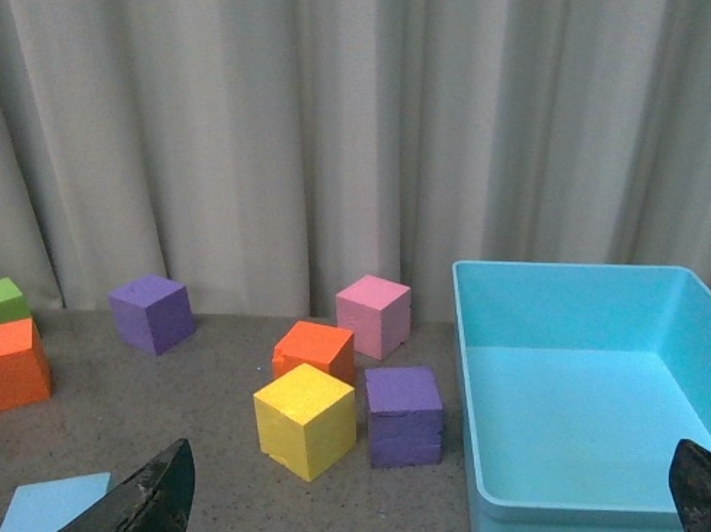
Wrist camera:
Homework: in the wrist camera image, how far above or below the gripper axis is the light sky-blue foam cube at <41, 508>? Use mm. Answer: down by 220mm
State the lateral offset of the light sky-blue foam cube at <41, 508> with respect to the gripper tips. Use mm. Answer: left by 224mm
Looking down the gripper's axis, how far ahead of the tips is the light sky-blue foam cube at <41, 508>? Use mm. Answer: 187mm
